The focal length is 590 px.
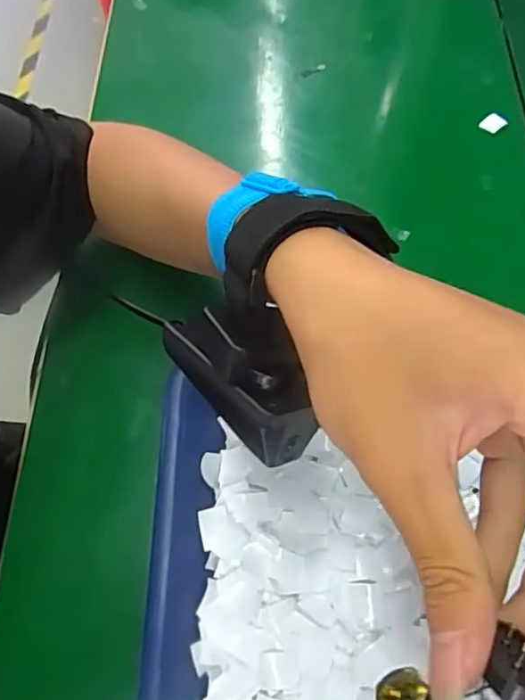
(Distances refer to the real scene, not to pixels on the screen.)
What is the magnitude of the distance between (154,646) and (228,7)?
499mm

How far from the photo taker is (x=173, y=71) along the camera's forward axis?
0.519 meters

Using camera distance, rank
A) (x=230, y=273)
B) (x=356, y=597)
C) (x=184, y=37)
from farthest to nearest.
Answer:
(x=184, y=37) → (x=356, y=597) → (x=230, y=273)

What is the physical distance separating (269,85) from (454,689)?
0.458 meters

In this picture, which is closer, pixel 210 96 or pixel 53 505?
pixel 53 505

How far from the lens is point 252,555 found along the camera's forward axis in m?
0.307

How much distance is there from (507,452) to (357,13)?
47.0 centimetres

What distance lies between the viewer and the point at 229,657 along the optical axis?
28.9 centimetres

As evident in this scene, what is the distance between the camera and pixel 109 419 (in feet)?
1.194

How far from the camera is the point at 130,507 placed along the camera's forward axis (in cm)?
35.1

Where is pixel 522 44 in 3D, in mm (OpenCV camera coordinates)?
(244, -286, 521)

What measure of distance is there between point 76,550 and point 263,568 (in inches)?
4.50

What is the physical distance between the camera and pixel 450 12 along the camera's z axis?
0.537 m

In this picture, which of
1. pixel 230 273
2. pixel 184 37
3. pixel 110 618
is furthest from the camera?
pixel 184 37

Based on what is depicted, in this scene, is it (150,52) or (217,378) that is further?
(150,52)

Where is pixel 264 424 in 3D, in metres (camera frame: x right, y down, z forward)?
(0.002, 0.025, 0.206)

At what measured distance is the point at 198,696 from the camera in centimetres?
28.4

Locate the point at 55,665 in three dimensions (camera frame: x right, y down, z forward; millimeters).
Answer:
(-105, 164, 330)

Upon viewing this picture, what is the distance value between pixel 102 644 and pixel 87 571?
3.9 cm

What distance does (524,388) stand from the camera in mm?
132

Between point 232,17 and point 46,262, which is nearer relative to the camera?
point 46,262

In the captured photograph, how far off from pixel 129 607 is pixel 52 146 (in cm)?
24.6

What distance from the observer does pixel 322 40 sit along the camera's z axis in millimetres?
494
